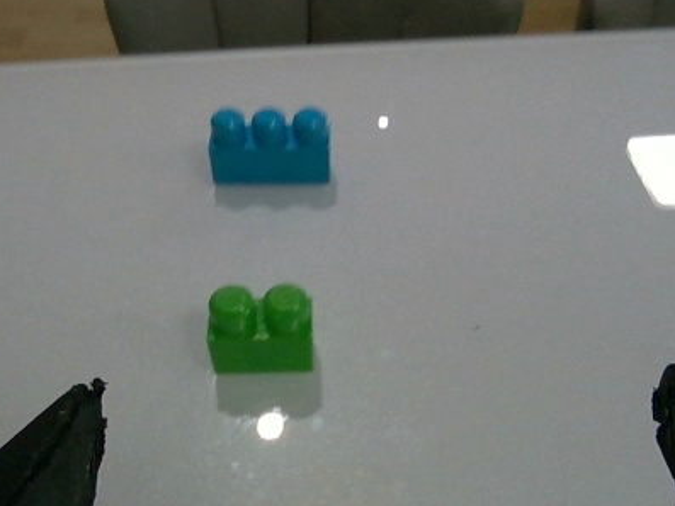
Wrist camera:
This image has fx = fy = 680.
<question>Could you estimate how far point (468, 406) is from the camera (cm)?</question>
<answer>42.4 cm.</answer>
<question>From where this photo was taken, how far away is point (286, 243) (cm)?</question>
<answer>51.6 cm.</answer>
<question>How far is point (216, 119) to point (468, 406) (cm)?</question>
<answer>28.2 cm.</answer>
<question>Between point (286, 243) and point (405, 175), what's the distance (cm)?</question>
<answer>12.3 cm.</answer>
<question>Checking: how far is point (444, 287) from my camera right now (cm)?</question>
<answer>48.9 cm.</answer>
